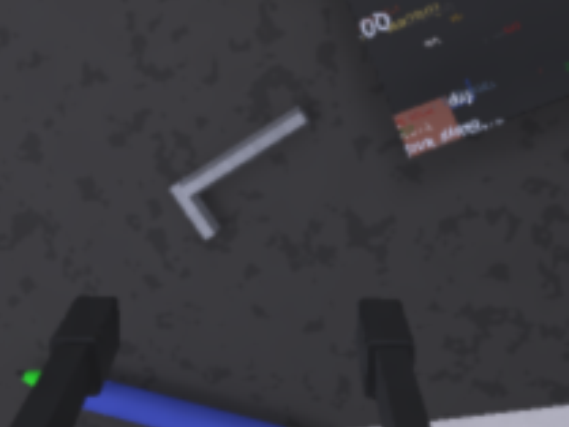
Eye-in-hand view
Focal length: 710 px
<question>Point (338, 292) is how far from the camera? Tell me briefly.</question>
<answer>The camera is separated from point (338, 292) by 30.3 cm.</answer>
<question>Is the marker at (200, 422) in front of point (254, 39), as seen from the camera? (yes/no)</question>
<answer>No.</answer>
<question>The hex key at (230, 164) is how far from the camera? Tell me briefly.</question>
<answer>The camera is separated from the hex key at (230, 164) by 28.0 cm.</answer>
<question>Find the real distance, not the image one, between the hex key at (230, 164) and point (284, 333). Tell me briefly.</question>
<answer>The distance from the hex key at (230, 164) to point (284, 333) is 7.9 cm.</answer>
